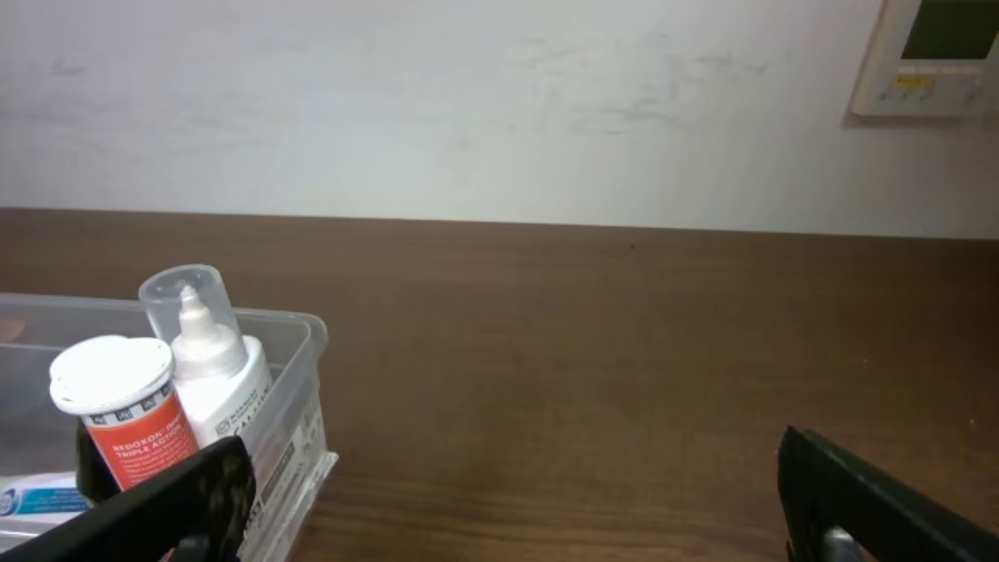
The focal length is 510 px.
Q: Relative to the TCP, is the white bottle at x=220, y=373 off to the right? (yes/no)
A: No
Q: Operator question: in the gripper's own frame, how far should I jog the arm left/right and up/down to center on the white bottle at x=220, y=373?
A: 11.9 cm left / 5.6 cm down
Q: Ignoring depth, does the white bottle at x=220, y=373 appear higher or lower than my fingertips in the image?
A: Higher
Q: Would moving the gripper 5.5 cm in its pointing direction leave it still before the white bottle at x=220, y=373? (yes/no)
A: Yes
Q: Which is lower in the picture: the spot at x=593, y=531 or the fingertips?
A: The spot at x=593, y=531
